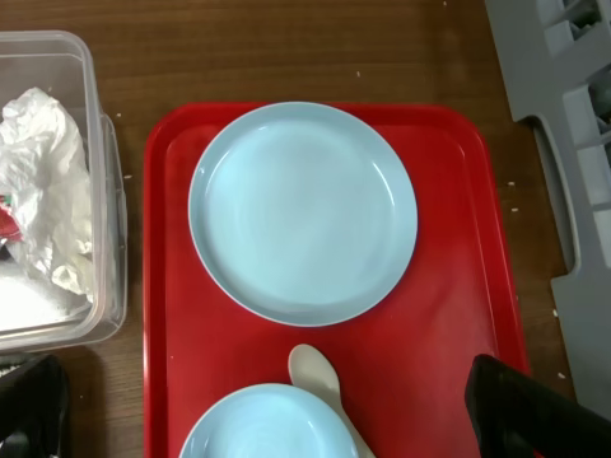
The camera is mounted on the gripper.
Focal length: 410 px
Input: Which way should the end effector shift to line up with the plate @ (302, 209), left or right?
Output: The answer is right.
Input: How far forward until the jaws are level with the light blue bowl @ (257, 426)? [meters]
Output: Around 0.133 m forward.
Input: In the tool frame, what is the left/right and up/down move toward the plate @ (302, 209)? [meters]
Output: Go 0.028 m right and 0.065 m down.
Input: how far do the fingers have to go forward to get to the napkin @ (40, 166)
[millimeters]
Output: I'd say 181 mm.
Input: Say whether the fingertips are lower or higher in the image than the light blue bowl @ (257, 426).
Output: In the image, the fingertips appear higher than the light blue bowl @ (257, 426).
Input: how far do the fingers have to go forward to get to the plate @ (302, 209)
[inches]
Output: Around 9.8 in forward.
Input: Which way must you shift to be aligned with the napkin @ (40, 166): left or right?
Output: From what I can see, left.
